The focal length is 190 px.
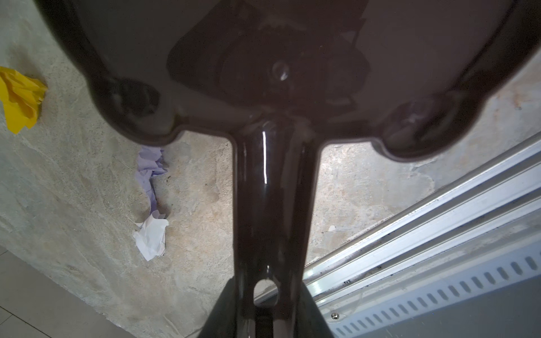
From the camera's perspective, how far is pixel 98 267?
30.9 centimetres

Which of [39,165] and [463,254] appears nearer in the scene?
[463,254]

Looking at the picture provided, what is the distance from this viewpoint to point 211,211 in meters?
0.223

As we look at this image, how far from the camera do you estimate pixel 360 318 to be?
0.250 metres

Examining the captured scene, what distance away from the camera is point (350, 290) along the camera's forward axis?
0.775ft

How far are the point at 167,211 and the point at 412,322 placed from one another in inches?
13.16

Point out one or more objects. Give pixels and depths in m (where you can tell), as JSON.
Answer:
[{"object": "yellow scrap", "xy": [20, 99]}, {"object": "white scrap", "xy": [152, 240], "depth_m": 0.227}, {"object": "glossy dark-brown plastic dustpan", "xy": [264, 58]}]

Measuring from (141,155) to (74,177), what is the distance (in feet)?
0.418

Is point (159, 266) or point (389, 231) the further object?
point (159, 266)

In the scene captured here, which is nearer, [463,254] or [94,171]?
[463,254]

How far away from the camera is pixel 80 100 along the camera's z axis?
0.193 metres

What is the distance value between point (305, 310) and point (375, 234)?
17.2 centimetres

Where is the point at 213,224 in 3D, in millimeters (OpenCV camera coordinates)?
(-58, 51, 231)

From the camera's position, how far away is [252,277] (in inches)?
3.04

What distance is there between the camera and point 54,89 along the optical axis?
19.3cm

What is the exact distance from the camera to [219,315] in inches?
2.43

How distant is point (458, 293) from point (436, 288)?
23 millimetres

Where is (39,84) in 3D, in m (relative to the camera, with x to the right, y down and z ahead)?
(-0.220, -0.090, 0.187)
